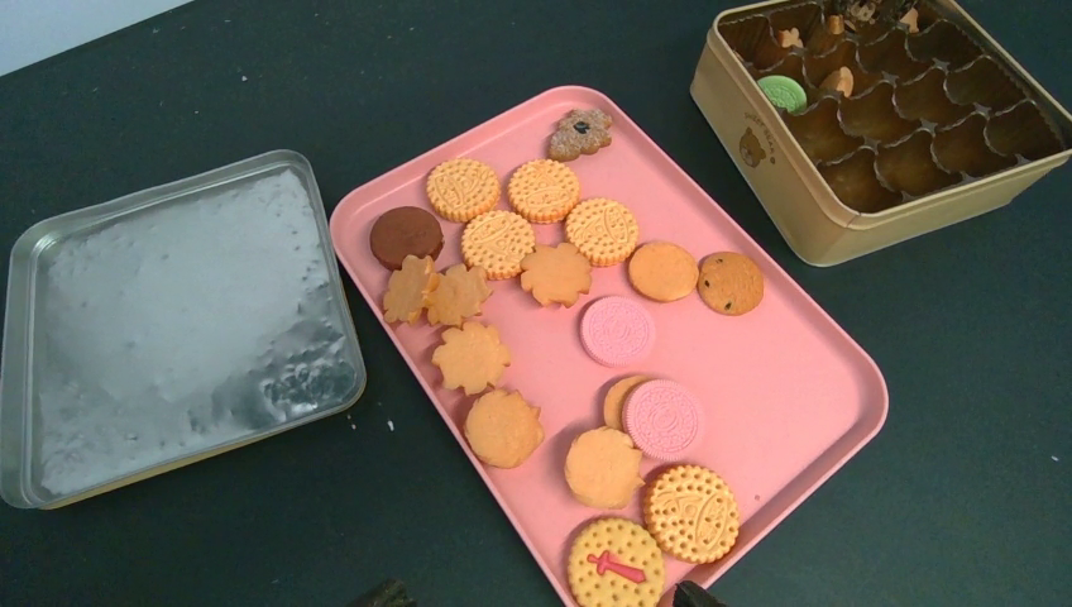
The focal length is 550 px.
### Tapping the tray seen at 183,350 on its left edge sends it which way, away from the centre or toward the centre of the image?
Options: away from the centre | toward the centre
toward the centre

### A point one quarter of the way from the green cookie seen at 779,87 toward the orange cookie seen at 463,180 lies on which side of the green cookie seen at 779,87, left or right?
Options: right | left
left

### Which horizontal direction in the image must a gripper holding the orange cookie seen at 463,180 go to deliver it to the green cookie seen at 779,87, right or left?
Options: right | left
right

